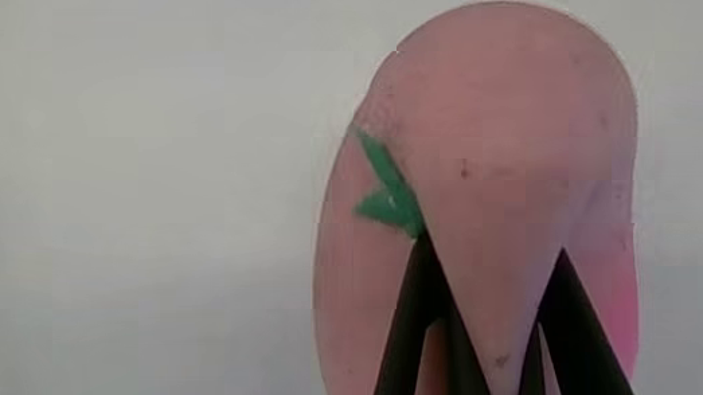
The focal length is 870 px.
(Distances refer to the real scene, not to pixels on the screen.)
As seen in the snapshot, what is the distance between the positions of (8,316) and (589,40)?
14.9cm

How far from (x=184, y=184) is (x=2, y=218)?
43 millimetres

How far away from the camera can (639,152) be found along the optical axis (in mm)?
204

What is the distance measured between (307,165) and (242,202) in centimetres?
1.7

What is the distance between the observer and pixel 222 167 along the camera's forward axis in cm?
20.5

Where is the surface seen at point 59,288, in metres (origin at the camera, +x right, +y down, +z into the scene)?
(-0.067, 0.022, 0.204)

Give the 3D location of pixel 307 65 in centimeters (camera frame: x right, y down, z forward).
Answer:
(-1.0, -3.0, 20.6)

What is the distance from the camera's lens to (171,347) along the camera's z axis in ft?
0.67

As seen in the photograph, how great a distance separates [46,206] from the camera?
0.21m

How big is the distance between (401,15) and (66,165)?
85 mm

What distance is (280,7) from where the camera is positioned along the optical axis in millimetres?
208

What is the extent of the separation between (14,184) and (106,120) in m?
0.03

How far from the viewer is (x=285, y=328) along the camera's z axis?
20.3 cm

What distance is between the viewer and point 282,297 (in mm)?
203

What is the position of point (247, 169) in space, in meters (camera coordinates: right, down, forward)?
(-0.024, -0.006, 0.205)

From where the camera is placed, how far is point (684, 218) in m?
0.20

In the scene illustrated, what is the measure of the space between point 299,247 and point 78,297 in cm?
5.2

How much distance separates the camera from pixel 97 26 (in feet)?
0.68
